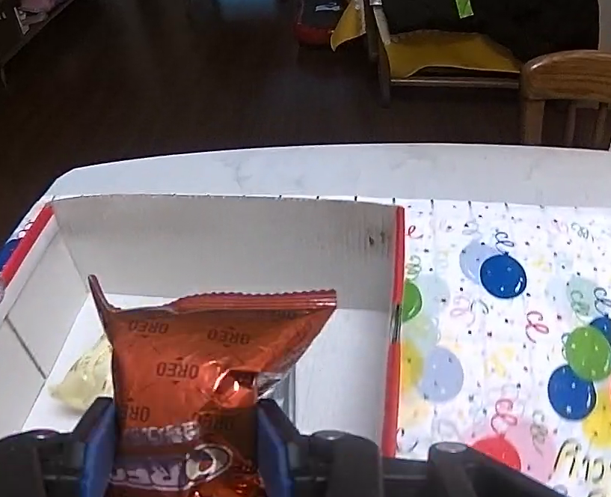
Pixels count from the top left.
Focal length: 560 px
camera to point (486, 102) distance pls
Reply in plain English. The distance from the camera to point (486, 102) is 204.9 centimetres.
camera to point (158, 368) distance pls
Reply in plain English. The distance from the camera to point (158, 368) is 13.6 centimetres.
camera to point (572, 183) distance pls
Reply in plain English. The distance from the camera to point (572, 183) is 55.1 centimetres.
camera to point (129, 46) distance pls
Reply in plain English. The distance from the camera to point (129, 46) is 292.9 centimetres.
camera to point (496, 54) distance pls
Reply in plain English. The distance from the camera to point (496, 54) is 188.4 centimetres.
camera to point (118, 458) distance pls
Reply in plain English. The distance from the camera to point (118, 458) is 12.5 centimetres.
